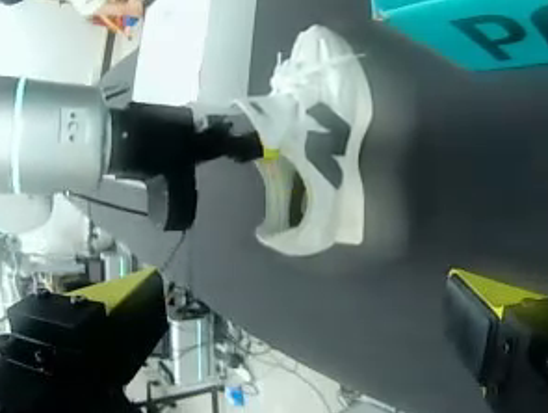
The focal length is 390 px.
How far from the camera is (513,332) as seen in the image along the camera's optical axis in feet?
0.225

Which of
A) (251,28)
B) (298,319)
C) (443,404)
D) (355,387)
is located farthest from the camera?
(251,28)

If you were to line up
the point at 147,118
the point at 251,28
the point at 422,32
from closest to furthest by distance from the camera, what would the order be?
1. the point at 422,32
2. the point at 147,118
3. the point at 251,28

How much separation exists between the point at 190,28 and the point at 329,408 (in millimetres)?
1600

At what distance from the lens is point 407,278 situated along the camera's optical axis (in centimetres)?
42.1

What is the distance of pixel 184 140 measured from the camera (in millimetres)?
344

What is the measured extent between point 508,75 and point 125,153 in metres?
0.362

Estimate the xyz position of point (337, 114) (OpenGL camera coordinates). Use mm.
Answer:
(73, 106, -444)

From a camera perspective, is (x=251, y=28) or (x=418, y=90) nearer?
(x=418, y=90)

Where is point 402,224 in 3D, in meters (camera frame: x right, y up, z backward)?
(0.143, -0.023, -0.426)

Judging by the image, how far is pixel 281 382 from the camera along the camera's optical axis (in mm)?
1869

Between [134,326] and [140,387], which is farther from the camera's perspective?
[140,387]

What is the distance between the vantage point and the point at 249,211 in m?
0.664

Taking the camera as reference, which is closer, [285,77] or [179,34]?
[285,77]

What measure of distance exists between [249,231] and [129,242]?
729 millimetres

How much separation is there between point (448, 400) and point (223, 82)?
1.898ft

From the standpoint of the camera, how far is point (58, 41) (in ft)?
12.684

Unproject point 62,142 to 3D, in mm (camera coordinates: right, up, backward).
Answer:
(-168, 43, -275)

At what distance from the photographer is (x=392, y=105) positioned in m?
0.428

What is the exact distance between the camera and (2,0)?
10.649 feet

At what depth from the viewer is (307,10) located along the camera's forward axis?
54.0 cm

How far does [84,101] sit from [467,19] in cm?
30.1

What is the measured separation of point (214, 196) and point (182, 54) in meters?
0.275
